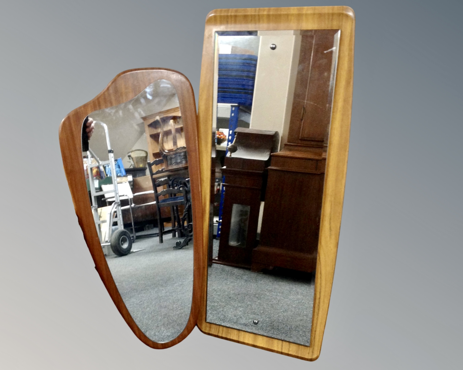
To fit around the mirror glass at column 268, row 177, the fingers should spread 0.27 meters.
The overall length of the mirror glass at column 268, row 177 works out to 0.76 meters.
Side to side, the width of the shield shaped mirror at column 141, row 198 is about 0.31 meters.
